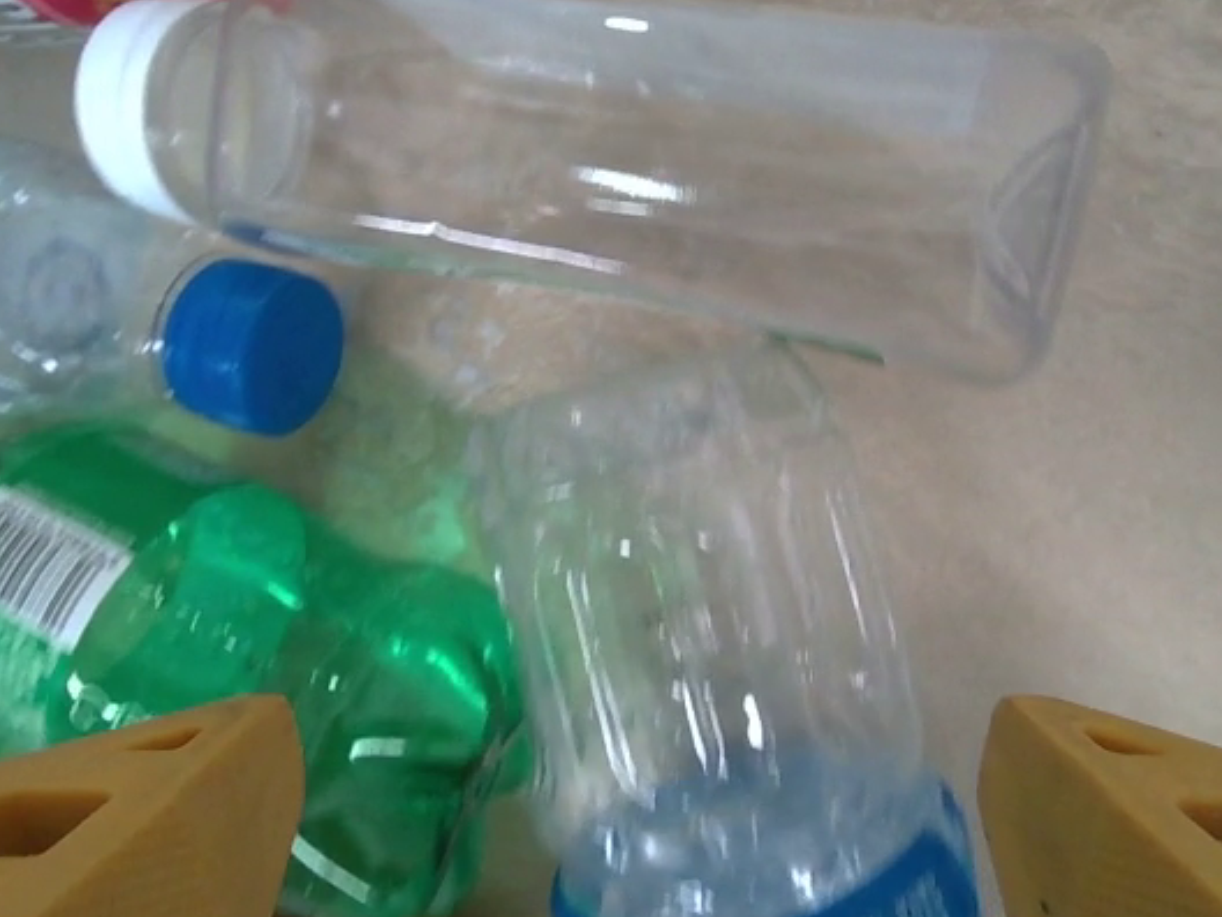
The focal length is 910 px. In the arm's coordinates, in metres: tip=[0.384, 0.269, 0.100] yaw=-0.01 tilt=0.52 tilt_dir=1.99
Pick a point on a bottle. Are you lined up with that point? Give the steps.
Bottle: at (744, 809)
Going straight down, the gripper lands at: (746, 584)
Gap right in the image ≈ 0.005 m
Gap up in the image ≈ -0.023 m
Image right, in the arm's axes = (cos(yaw), sin(yaw)) = (cos(-0.01), sin(-0.01)) = (1.000, -0.010)
Image up, in the arm's axes = (-sin(yaw), cos(yaw)) = (0.010, 1.000)
Move = gap right · image right + gap up · image up = 0.005 · (1.000, -0.010) + (-0.023) · (0.010, 1.000) = (0.005, -0.023) m
Goal = tip + move = (0.384, 0.269) + (0.005, -0.023) = (0.389, 0.246) m
Length of the move = √(0.005² + (-0.023)²) = 0.024 m
Lined up (within 0.02 m)? 0.024 ≥ 0.02, so no
